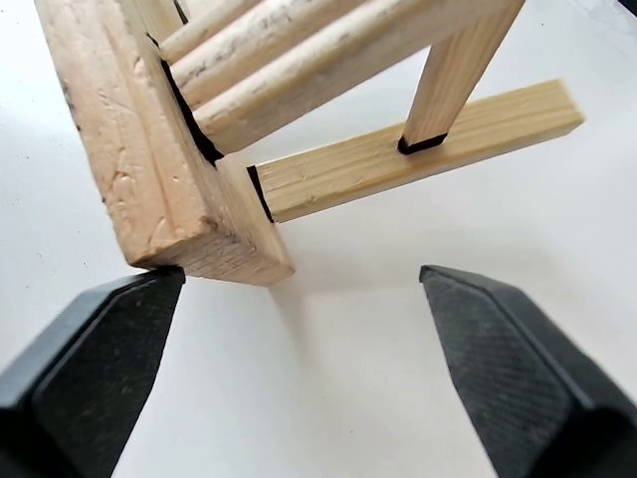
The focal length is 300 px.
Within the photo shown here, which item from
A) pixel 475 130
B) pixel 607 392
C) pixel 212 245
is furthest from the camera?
pixel 475 130

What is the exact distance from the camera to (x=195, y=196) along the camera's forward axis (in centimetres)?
7.9

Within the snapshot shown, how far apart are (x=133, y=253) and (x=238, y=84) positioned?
0.054 metres

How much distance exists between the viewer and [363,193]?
6.02 inches

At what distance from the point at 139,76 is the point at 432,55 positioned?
0.086m

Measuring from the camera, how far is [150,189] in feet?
0.265

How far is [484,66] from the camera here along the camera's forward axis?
9.7 centimetres

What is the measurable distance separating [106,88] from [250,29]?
1.72 inches

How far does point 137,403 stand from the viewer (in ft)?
0.244

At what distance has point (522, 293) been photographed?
68mm

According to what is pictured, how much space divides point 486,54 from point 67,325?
0.425 ft

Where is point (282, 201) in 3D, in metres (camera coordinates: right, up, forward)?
(-0.015, 0.027, 0.147)

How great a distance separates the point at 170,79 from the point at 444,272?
0.336 ft

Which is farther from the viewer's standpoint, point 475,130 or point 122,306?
point 475,130

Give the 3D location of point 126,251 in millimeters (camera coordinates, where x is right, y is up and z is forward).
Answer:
(-51, 1, 82)

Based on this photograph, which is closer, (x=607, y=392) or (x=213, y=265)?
(x=607, y=392)

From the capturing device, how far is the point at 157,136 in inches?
3.19

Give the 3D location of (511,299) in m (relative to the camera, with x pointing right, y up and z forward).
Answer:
(0.043, -0.009, 0.066)

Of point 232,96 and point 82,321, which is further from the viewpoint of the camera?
point 232,96

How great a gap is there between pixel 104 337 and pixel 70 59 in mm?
83

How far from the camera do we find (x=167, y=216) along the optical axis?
0.263ft

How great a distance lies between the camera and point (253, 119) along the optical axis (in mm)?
87

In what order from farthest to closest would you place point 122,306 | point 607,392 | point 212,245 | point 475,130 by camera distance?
point 475,130 → point 212,245 → point 122,306 → point 607,392
